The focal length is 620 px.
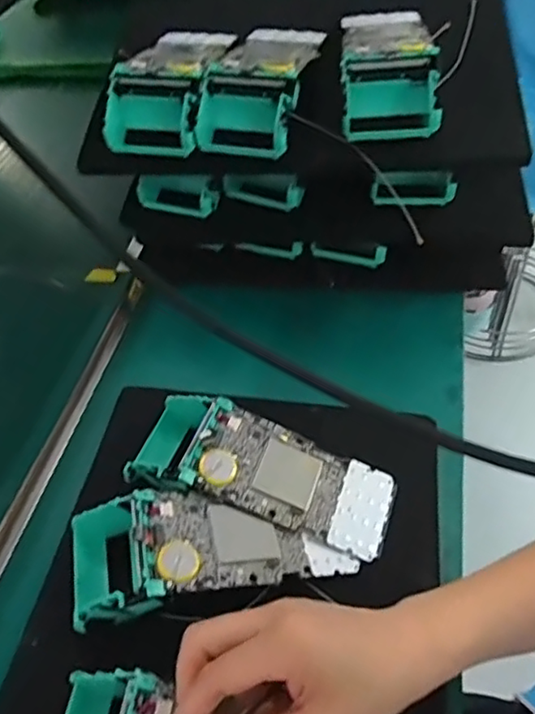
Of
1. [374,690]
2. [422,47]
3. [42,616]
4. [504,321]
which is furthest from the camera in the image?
[504,321]

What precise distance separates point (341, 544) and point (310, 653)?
121mm

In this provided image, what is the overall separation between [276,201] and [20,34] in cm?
91.7

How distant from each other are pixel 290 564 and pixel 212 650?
0.096 meters

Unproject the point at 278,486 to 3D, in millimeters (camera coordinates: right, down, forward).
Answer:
(7, 85, 400)

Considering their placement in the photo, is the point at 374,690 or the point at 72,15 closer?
the point at 374,690

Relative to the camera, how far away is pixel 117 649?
15.23 inches

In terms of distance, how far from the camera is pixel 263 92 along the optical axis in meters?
0.473

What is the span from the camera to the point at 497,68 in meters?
0.518

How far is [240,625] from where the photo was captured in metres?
0.291

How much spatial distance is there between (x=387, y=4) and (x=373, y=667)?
0.537 metres

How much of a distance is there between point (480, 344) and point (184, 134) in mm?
1199

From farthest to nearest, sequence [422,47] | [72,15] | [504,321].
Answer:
[504,321] > [72,15] > [422,47]

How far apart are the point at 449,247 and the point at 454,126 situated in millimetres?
119

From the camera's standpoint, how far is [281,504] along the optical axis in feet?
1.291

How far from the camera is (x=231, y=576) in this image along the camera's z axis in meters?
0.358

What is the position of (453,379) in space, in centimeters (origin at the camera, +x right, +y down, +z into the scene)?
(15.3, 1.9, 50.7)

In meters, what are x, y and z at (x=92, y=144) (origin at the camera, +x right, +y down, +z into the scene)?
(-0.138, -0.167, 0.494)

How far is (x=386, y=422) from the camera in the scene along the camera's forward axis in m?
0.470

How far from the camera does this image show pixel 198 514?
38.2 cm

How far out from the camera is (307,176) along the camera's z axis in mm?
540

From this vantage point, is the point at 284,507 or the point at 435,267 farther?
the point at 435,267

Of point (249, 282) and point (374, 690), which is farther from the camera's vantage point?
point (249, 282)
